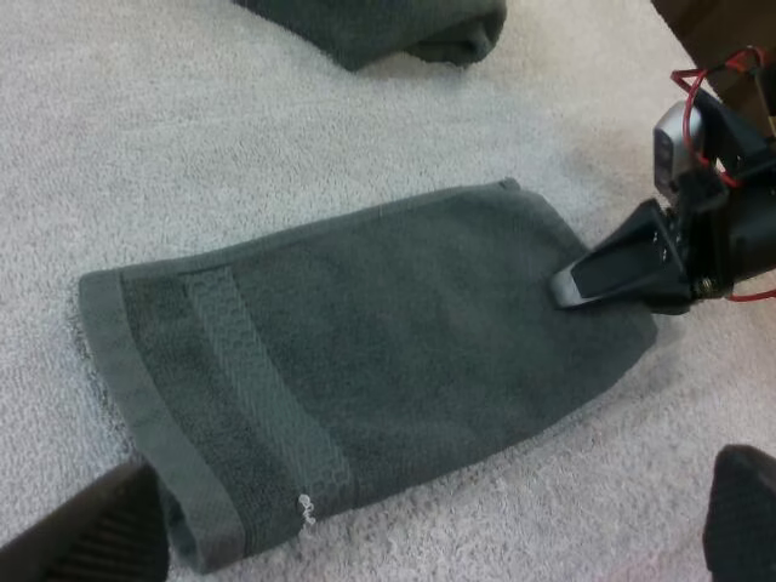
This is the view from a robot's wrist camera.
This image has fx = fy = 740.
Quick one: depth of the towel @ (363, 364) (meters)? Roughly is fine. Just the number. 0.37
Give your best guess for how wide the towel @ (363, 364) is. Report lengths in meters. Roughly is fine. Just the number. 0.15
